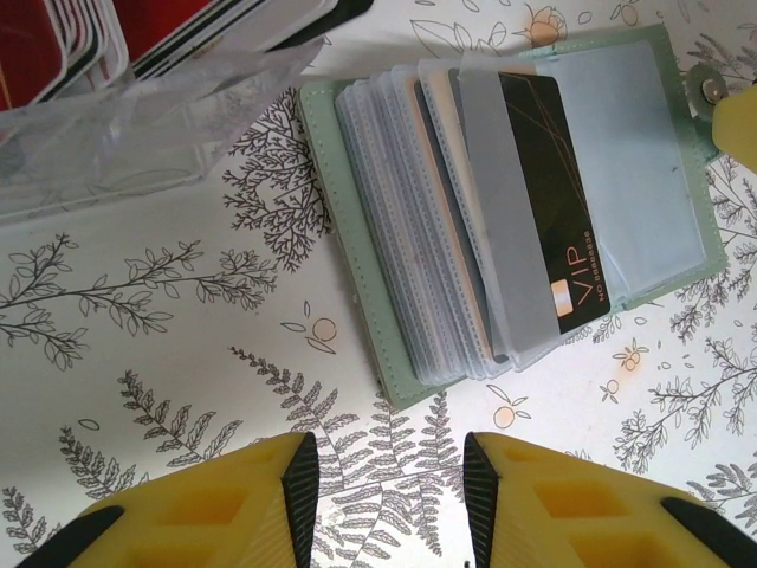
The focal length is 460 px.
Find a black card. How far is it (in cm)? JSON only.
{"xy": [549, 201], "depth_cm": 15.0}
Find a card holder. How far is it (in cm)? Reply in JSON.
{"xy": [358, 231], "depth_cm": 15.0}
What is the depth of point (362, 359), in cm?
14.9
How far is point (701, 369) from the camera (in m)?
0.20
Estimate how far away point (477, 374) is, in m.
0.14
